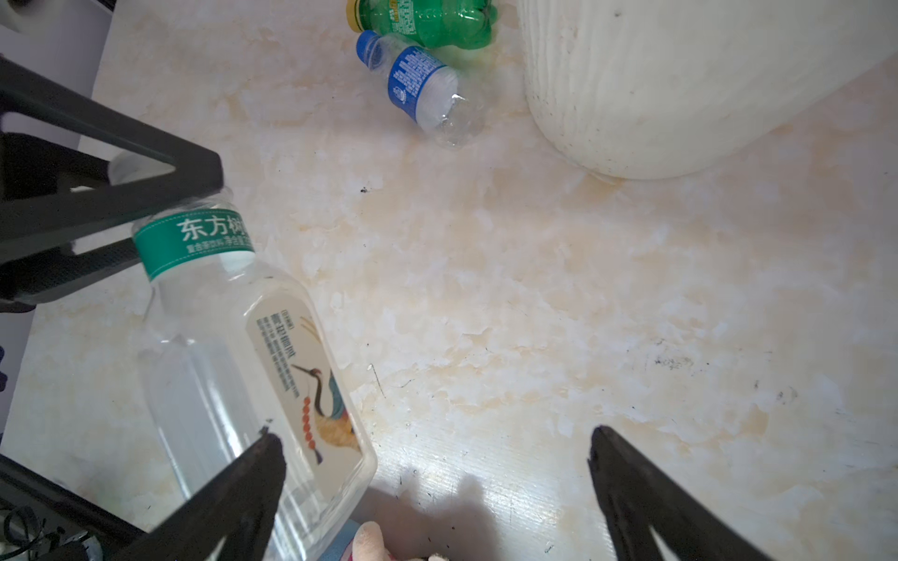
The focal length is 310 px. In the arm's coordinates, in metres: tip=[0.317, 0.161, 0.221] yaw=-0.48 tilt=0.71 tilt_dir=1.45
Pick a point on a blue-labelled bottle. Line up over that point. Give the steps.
Blue-labelled bottle: pixel (422, 88)
Spot straight below the gripper: (497, 369)
Gap right in the picture ≈ -0.051 m
Gap up in the picture ≈ 0.235 m
Picture right, in the arm's axes = (cos(yaw), sin(yaw)) = (cos(-0.48), sin(-0.48)) = (0.887, -0.462)
Picture up, in the arm's axes = (-sin(yaw), cos(yaw)) = (0.462, 0.887)
Move = gap right × picture right + gap up × picture up = -0.051 × (0.887, -0.462) + 0.235 × (0.462, 0.887) = (0.063, 0.232) m
New position = tip + move = (0.317, 0.161) + (0.063, 0.232) = (0.380, 0.393) m
Length of the move = √(0.063² + 0.232²) = 0.240 m
Lined up to begin with (within 0.02 m)? 0.240 ≥ 0.02, so no
